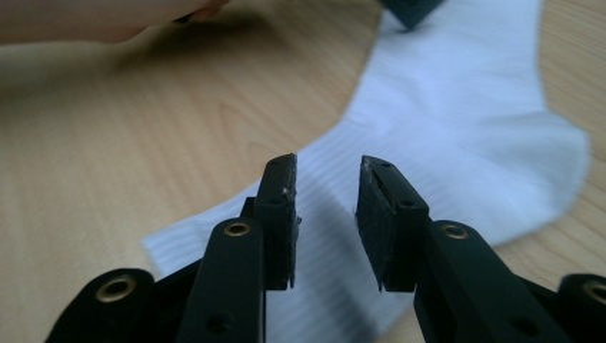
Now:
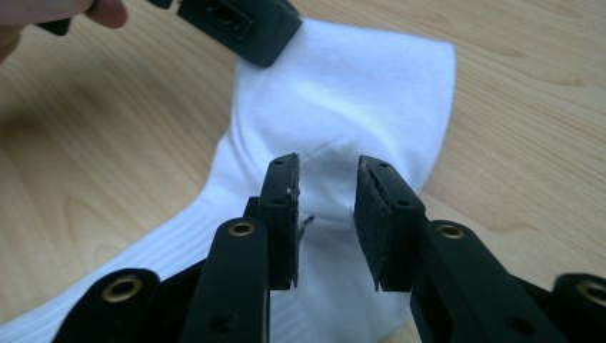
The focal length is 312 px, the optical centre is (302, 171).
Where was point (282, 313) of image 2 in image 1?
hidden
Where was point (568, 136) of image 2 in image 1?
out of view
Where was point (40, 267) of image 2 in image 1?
[203, 153]
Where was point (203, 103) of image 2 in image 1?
[337, 45]
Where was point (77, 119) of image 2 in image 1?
[226, 47]
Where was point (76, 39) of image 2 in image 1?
out of view
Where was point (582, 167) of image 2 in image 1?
out of view
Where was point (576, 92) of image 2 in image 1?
out of view
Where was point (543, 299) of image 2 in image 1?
on the gripper
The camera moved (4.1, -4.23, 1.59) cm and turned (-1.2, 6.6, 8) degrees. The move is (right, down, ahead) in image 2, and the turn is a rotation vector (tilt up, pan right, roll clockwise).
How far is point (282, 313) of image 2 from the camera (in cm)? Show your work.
Match in image 1: hidden, so can't triangulate
Depth ≈ 11.2 cm
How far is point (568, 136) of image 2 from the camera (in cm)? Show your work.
Match in image 1: out of view, so can't triangulate
Depth ≈ 14.7 cm
